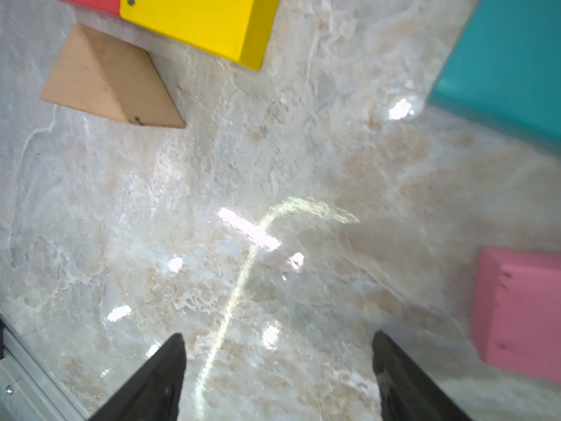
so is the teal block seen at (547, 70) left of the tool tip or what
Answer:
no
